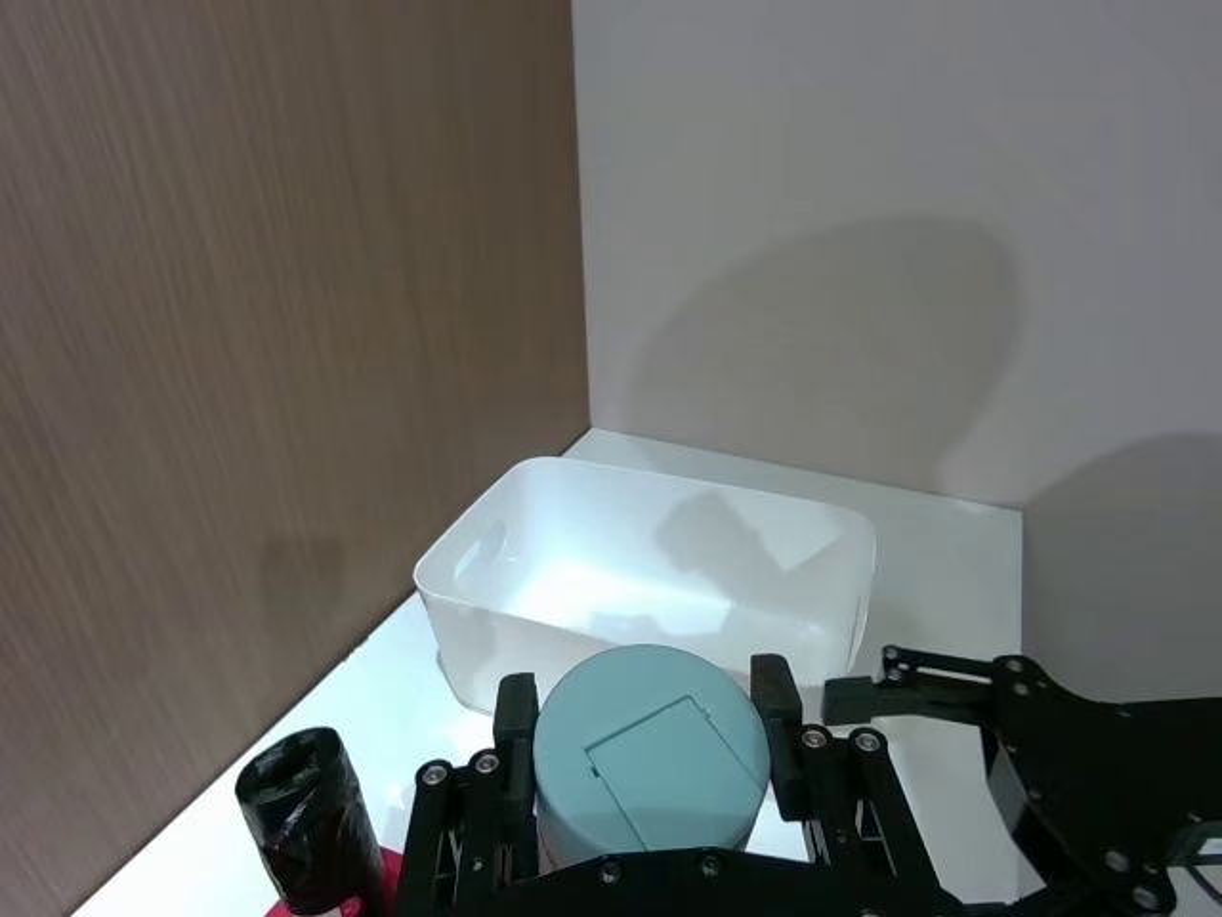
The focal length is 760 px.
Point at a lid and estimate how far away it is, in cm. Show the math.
Position in the image: (650, 753)
Endpoints: (535, 765), (764, 738)
Apparent size = sqrt((764 - 535)^2 + (765 - 738)^2) = 231 px
True size: about 5.1 cm
Depth = focal length * true size / apparent size = 760 * 5.1 / 231 = 16.8 cm
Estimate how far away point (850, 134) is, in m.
0.68
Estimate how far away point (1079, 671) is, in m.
0.83
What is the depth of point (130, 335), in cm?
40.8
